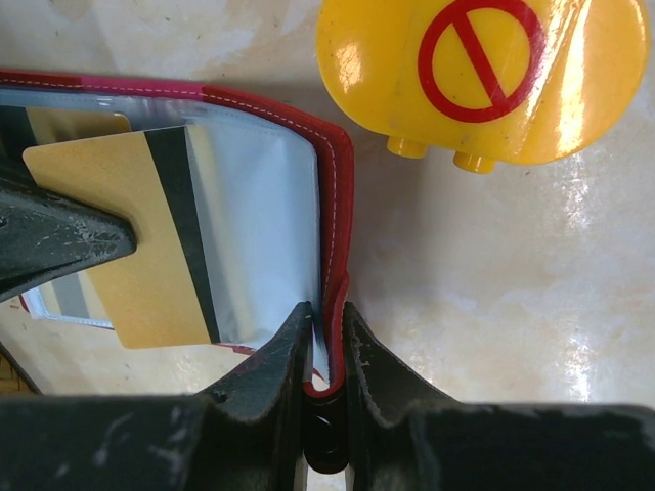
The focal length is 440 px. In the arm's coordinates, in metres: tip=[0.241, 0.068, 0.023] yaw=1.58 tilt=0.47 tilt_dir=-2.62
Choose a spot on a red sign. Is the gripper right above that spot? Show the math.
Red sign: pixel (442, 102)
Going straight down, the gripper lands at: (336, 290)
Offset right in the picture ≈ 0.031 m
Offset up in the picture ≈ 0.072 m
Picture right, in the arm's axes = (cos(yaw), sin(yaw)) = (cos(1.58), sin(1.58)) = (-0.009, 1.000)
Picture up, in the arm's axes = (-sin(yaw), cos(yaw)) = (-1.000, -0.009)
Move = offset right · picture right + offset up · picture up = 0.031 · (-0.009, 1.000) + 0.072 · (-1.000, -0.009) = (-0.072, 0.030) m
Target = tip + move = (0.241, 0.068) + (-0.072, 0.030) = (0.169, 0.098) m
Distance to move = √((-0.072)² + 0.030²) = 0.078 m
Lined up (within 0.02 m)? 0.078 ≥ 0.02, so no
